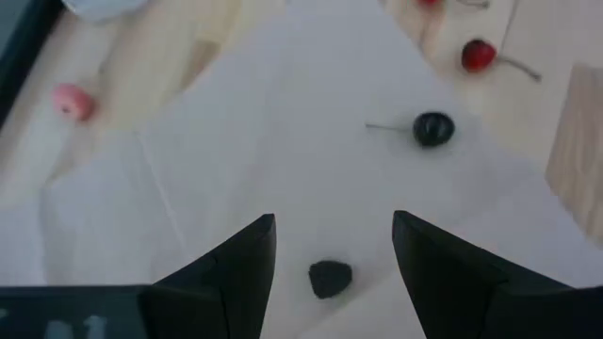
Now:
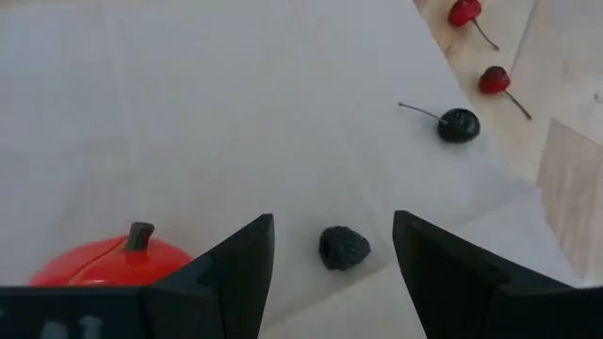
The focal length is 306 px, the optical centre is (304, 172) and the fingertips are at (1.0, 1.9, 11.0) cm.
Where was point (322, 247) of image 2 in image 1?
[311, 280]
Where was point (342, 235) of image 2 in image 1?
[326, 269]
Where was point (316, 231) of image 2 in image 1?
[305, 267]
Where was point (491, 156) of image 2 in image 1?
[484, 144]
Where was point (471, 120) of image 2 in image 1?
[440, 123]
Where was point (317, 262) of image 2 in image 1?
[308, 293]
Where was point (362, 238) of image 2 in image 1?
[346, 267]
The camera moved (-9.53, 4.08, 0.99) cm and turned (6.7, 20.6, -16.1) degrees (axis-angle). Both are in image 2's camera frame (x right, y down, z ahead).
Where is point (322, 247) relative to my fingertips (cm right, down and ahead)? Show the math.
Match in image 1: (311, 280)
Lens distortion: small
Corrected for the turn = (311, 280) rotated by (-6.7, -20.6, 16.1) degrees = (154, 313)
Shift in x = 154 - 322 = -168 px
Pixels from centre = 154 - 304 = -150 px
Depth = (focal length * move right - pixels from centre * move ahead) / shift = (306 * (-9.53) - (-150) * 0.99) / (-168) = (-2916.18 - (-148.5)) / (-168) = -2767.68 / (-168) = 16.5 cm
Right of the camera = (x - centre x) * depth / focal length = (322 - 304) * 16.5 / 306 = 1.0 cm
Down from the camera = (y - centre y) * depth / focal length = (247 - 172) * 16.5 / 306 = 4.0 cm
From the fingertips = (right, down, depth) - fingertips = (1.0, 4.0, 16.5) - (1.0, 1.9, 11.0) = (0.0, 2.1, 5.5) cm
Between the fingers? no
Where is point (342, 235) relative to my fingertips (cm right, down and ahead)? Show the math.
Match in image 1: (326, 269)
Lens distortion: small
Corrected for the turn = (326, 269) rotated by (-6.7, -20.6, 16.1) degrees = (176, 303)
Shift in x = 176 - 342 = -166 px
Pixels from centre = 176 - 304 = -128 px
Depth = (focal length * move right - pixels from centre * move ahead) / shift = (306 * (-9.53) - (-128) * 0.99) / (-166) = (-2916.18 - (-126.72)) / (-166) = -2789.46 / (-166) = 16.8 cm
Right of the camera = (x - centre x) * depth / focal length = (342 - 304) * 16.8 / 306 = 2.1 cm
Down from the camera = (y - centre y) * depth / focal length = (235 - 172) * 16.8 / 306 = 3.5 cm
From the fingertips = (right, down, depth) - fingertips = (2.1, 3.5, 16.8) - (1.0, 1.9, 11.0) = (1.1, 1.6, 5.8) cm
Between the fingers? no
